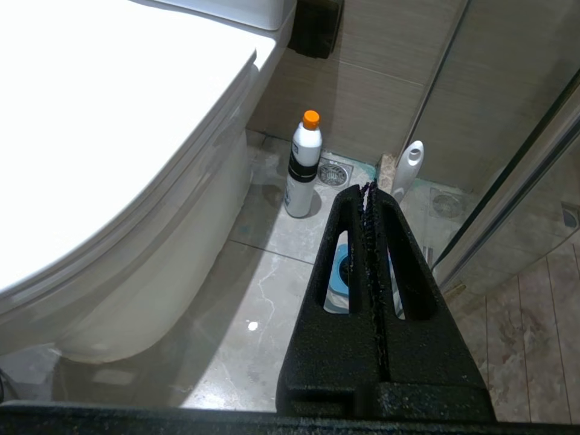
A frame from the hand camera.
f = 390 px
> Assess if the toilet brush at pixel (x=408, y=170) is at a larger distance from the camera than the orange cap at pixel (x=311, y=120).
no
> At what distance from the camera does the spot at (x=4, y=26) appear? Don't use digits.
fifty centimetres
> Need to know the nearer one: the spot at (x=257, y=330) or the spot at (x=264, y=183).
the spot at (x=257, y=330)
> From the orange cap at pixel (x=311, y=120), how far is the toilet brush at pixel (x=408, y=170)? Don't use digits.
thirty-two centimetres
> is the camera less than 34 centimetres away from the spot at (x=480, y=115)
no
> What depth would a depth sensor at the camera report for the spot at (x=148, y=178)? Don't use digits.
thirty-nine centimetres
